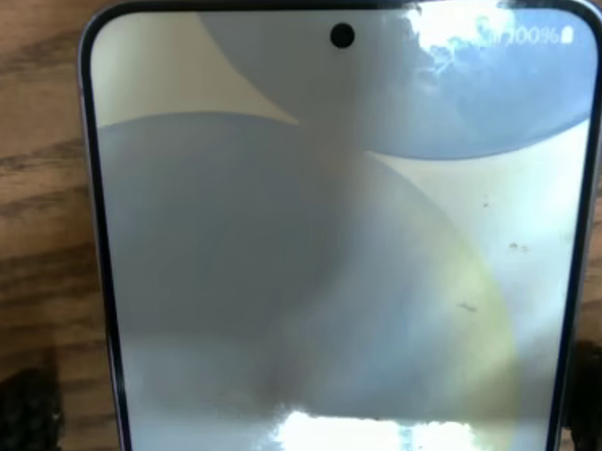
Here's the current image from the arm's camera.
**Question:** At what distance from the camera does the spot at (137, 52) appear? Answer in a sentence.
**Answer:** The camera is 73 mm from the spot at (137, 52).

**Question:** Report the point-to-point distance between the spot at (562, 33) and the spot at (0, 265). Answer in a sentence.
**Answer:** It comes to 96 mm.

**Question:** Work out how far the spot at (305, 41) is from the camera's viewpoint. Tell me briefly.
**Answer:** 72 mm from the camera.

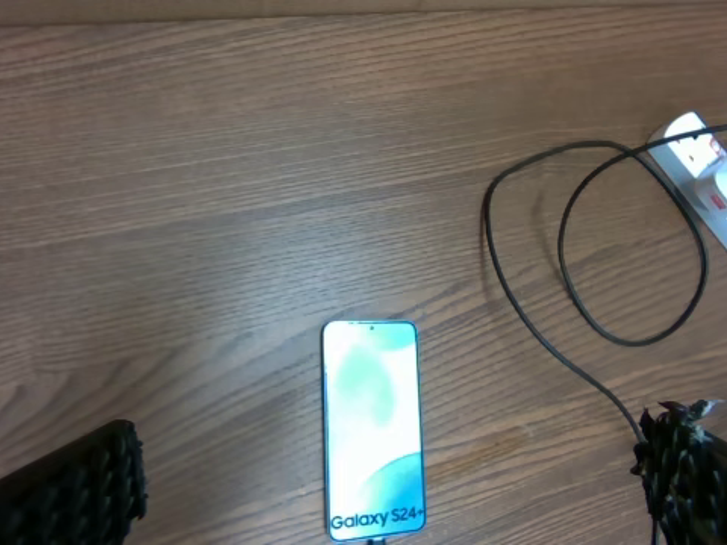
**Question:** At what distance from the camera does the spot at (152, 308) appear? Answer in a sentence.
**Answer:** The camera is 354 mm from the spot at (152, 308).

**Question:** Report the point-to-point distance between the spot at (29, 244) and the spot at (152, 308). Answer in a sentence.
**Answer:** It comes to 91 mm.

**Question:** Work out how far the spot at (311, 267) is from the camera's viewpoint. Tell me briefly.
**Answer:** 389 mm from the camera.

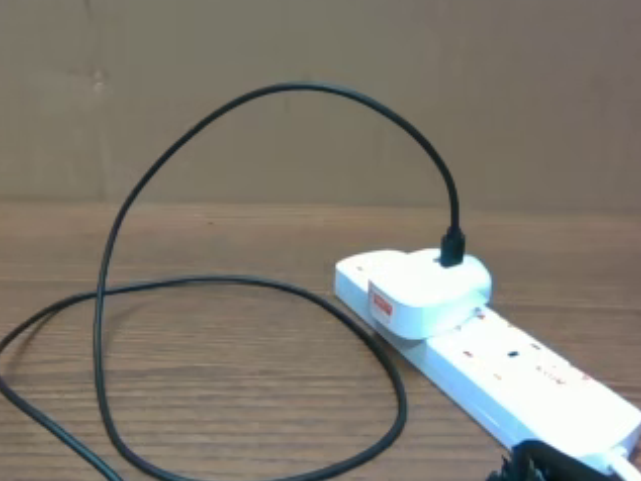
**Question:** At what distance from the camera does the spot at (447, 431) appear? Answer in a sentence.
**Answer:** The camera is 371 mm from the spot at (447, 431).

**Question:** Report the point-to-point distance between the spot at (296, 65) and the spot at (621, 43). Answer in a sentence.
**Answer:** It comes to 264 mm.

**Question:** Work out how far the spot at (522, 471) is from the camera's viewpoint. Tell me briefly.
**Answer:** 100 mm from the camera.

